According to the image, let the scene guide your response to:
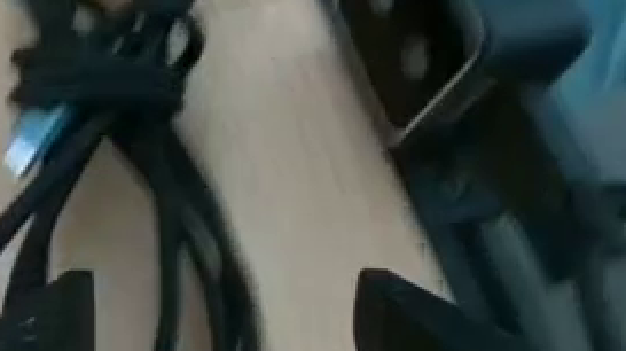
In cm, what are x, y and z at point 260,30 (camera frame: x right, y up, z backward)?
(-1.5, 4.0, -20.8)

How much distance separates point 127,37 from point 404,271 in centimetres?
8.8

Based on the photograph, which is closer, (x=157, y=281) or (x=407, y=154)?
(x=157, y=281)

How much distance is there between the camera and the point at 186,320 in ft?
0.55

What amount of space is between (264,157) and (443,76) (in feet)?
0.16

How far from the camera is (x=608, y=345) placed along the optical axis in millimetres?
178

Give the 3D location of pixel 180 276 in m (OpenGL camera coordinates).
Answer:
(-0.030, -0.023, -0.165)

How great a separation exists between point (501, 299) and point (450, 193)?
27 millimetres

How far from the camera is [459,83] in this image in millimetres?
168

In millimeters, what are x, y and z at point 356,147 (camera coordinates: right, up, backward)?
(10, 7, -199)

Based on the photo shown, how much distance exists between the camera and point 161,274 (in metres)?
0.16

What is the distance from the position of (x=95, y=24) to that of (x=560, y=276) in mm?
122

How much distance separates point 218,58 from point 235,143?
2.6 centimetres

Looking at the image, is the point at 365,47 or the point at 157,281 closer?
the point at 157,281

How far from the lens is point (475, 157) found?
17.8 cm

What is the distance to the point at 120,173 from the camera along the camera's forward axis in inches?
7.07

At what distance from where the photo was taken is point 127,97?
164mm

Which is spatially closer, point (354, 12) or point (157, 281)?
point (157, 281)

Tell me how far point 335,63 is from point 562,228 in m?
0.07

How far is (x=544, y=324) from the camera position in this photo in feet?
0.60

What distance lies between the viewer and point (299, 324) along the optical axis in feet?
0.57
